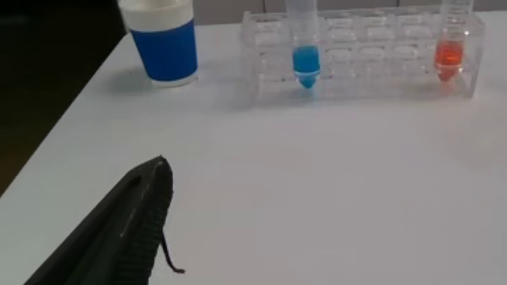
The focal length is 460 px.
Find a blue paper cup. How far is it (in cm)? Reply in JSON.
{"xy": [159, 16], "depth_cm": 46.5}
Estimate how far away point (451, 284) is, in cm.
30.0
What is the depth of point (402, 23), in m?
0.477
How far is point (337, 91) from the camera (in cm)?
48.2
